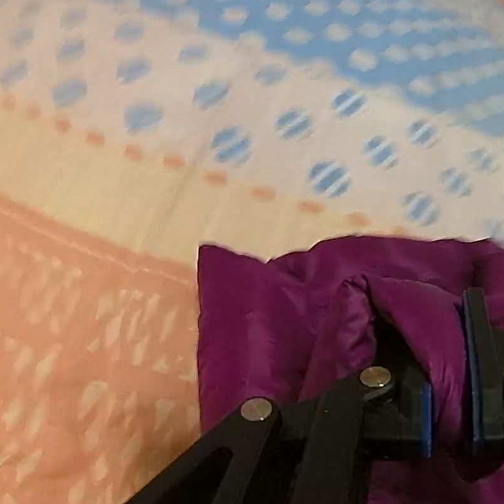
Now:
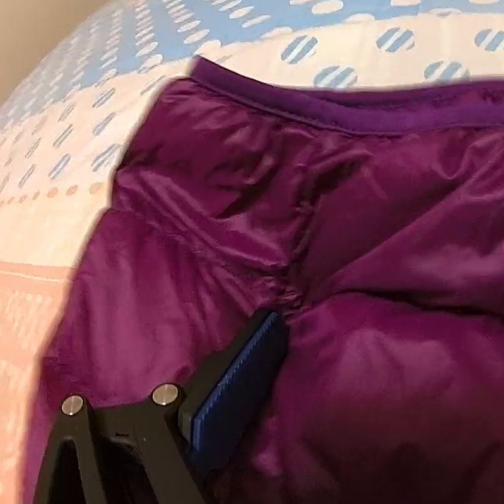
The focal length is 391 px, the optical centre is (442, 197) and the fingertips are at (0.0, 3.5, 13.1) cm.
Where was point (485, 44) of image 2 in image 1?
[479, 163]
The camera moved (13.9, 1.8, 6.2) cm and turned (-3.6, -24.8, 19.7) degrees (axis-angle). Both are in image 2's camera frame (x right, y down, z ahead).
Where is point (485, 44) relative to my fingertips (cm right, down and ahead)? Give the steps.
Match in image 1: (479, 163)
Lens distortion: small
With the camera's turn undone = (479, 163) rotated by (3.6, 24.8, -19.7) degrees = (645, 87)
Disparity in x = 645 − 485 = 160 px
Pixels from centre = 645 − 442 = 203 px
Depth = (focal length × move right − pixels from centre × move ahead) / disparity = (391 × 13.9 − 203 × 6.2) / 160 = (5434.9 − 1258.6) / 160 = 4176.3 / 160 = 26.1 cm
Right of the camera ≈ 3.1 cm
Down from the camera ≈ -10.9 cm
Offset = (right, down, depth) − fingertips = (3.1, -10.9, 26.1) − (0.0, 3.5, 13.1) = (3.1, -14.4, 13.0) cm
Between the fingers? no
